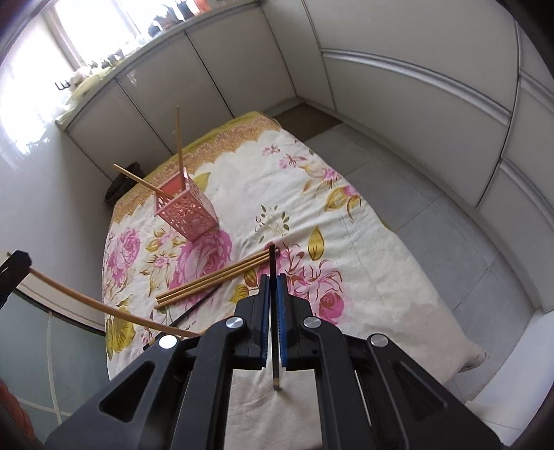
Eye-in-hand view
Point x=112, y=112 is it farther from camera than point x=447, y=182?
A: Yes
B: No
A: Yes
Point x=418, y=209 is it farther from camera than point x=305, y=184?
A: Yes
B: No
A: Yes
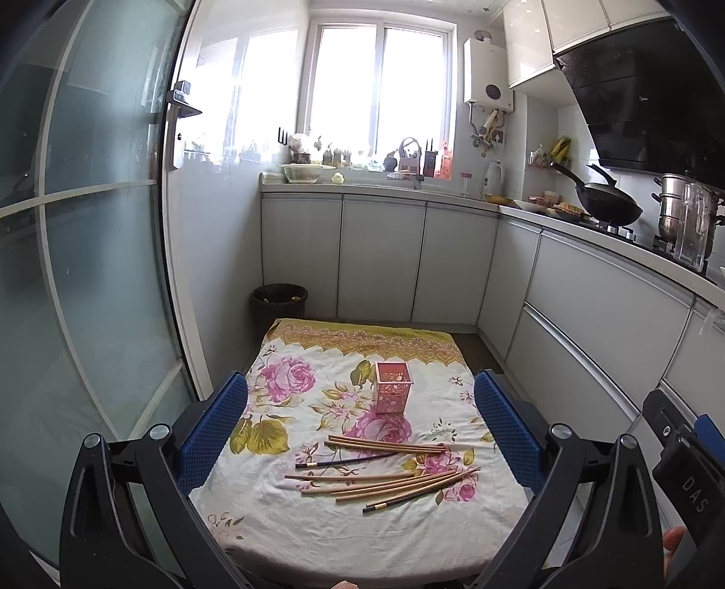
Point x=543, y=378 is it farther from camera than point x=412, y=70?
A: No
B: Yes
A: No
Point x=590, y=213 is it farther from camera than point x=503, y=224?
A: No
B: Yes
A: No
